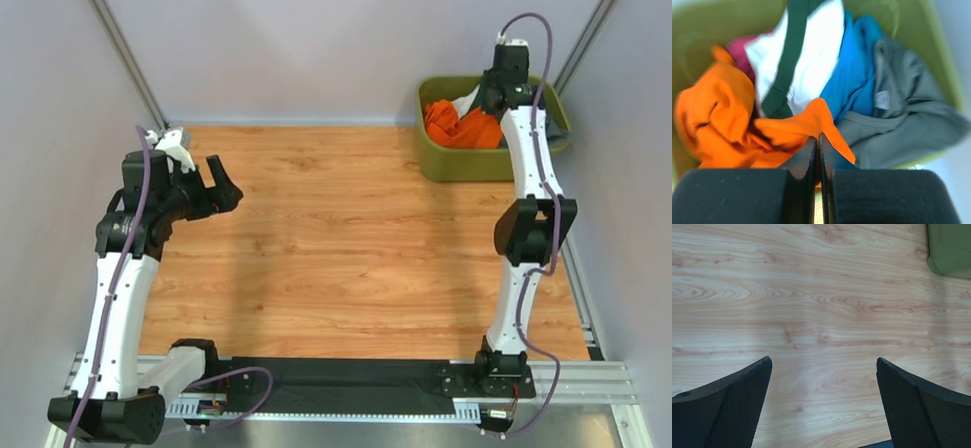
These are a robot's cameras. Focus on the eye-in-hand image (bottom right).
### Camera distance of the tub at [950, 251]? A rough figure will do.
50 centimeters

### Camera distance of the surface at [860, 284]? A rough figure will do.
49 centimeters

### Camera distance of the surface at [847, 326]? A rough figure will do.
47 centimeters

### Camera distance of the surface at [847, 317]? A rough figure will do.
47 centimeters

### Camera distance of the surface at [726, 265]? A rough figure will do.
38 centimeters

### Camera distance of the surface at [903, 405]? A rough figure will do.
10 centimeters

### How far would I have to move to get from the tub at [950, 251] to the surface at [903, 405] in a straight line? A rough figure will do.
58 centimeters

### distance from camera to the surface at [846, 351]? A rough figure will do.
46 centimeters

